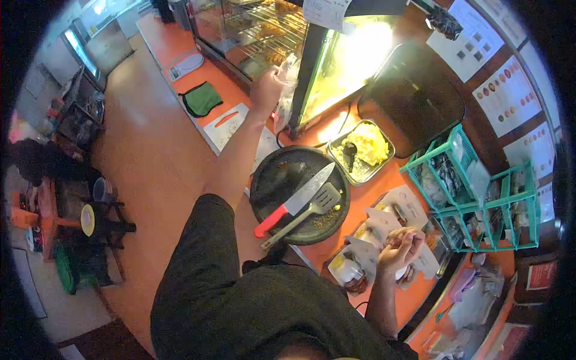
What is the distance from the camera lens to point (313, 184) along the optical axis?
624 mm

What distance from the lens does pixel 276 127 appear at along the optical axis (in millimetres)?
572

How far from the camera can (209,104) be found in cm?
71.4

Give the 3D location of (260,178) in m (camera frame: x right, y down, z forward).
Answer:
(-0.085, -0.018, 0.605)

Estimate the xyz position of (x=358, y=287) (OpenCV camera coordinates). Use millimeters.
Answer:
(268, 383, 569)

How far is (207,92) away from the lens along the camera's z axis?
0.73 metres

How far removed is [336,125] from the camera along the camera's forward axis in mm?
817

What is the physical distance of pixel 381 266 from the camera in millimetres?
325

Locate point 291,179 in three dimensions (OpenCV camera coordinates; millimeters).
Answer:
(18, -16, 604)

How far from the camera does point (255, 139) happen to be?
0.39 metres

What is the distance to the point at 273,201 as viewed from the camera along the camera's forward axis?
59.2cm

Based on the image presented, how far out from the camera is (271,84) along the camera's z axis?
1.222 ft

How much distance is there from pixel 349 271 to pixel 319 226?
205 millimetres

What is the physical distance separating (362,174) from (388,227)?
0.25 meters
